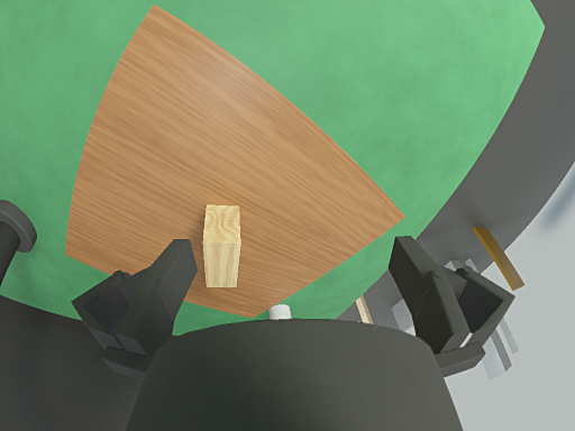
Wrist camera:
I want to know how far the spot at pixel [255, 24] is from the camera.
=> 5.3 inches
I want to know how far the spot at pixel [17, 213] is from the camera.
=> 6.9 inches
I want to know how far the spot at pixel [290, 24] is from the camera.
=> 5.5 inches
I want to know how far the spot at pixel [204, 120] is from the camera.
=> 7.1 inches
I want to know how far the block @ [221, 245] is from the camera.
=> 8.4 inches
